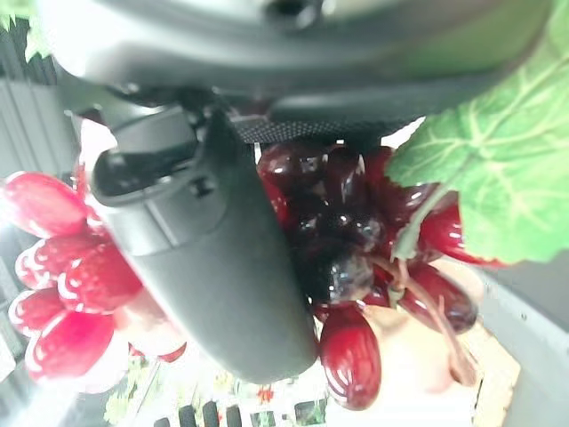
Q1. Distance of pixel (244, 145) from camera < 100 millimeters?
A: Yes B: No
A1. A

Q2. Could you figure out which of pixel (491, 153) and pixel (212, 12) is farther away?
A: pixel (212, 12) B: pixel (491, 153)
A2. B

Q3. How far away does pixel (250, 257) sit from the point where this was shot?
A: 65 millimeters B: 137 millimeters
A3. A

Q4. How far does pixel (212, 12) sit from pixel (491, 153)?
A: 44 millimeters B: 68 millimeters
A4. B

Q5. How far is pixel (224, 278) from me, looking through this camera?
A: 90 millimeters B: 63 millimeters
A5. B

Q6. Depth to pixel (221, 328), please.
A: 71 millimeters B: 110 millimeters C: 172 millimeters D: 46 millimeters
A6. A

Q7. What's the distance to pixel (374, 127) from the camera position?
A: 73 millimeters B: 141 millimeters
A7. A

